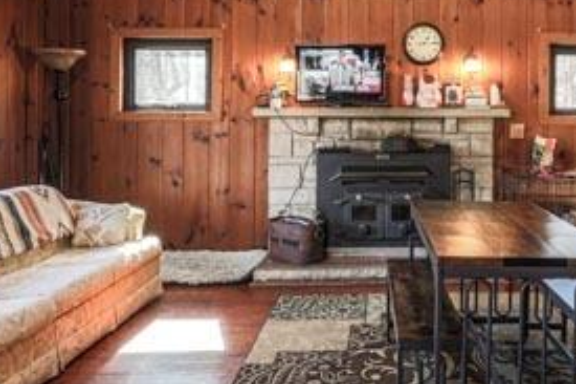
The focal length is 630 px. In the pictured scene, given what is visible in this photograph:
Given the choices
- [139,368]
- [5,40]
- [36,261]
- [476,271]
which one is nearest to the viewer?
[476,271]

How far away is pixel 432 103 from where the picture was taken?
547 centimetres

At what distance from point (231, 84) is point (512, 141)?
2628 millimetres

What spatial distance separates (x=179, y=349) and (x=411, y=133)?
9.03 feet

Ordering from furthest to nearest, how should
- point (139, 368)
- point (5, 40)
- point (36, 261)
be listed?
point (5, 40), point (36, 261), point (139, 368)

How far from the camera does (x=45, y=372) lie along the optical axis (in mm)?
3496

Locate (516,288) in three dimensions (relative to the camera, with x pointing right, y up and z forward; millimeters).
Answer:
(1707, -719, 4579)

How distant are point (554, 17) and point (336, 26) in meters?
2.01

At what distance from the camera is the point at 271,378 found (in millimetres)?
3382

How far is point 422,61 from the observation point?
5533 mm

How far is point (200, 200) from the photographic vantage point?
6.03m

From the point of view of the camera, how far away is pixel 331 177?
552cm

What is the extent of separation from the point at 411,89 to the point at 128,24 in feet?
8.58

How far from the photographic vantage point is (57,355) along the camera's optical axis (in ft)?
11.8

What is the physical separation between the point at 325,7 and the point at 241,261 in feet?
7.69

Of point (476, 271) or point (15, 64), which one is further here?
point (15, 64)

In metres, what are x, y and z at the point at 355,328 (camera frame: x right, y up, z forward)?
(0.44, -0.83, 4.03)

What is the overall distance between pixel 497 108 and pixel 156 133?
3.09 metres

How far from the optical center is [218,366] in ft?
11.9

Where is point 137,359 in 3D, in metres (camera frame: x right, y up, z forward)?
(-0.78, -0.89, 3.80)

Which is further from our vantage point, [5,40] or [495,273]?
[5,40]

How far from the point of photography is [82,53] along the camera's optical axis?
5.42m

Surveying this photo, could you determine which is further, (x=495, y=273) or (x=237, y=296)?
(x=237, y=296)
